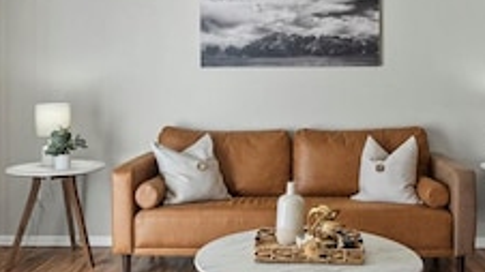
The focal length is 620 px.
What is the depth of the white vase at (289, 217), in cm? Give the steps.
Opposite edges: (292, 181), (287, 245)
Physical span: about 27.4 cm
Apparent span = sqrt((292 - 287)^2 + (245 - 181)^2) = 64 px
Distance from the camera = focal length * physical span / apparent span = 620 * 27.4 / 64 = 265.4 cm
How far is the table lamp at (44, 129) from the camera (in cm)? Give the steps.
Opposite edges: (47, 101), (47, 156)
Physical span: about 36.1 cm
Apparent span = 156 - 101 = 55 px
Distance from the camera = focal length * physical span / apparent span = 620 * 36.1 / 55 = 406.9 cm
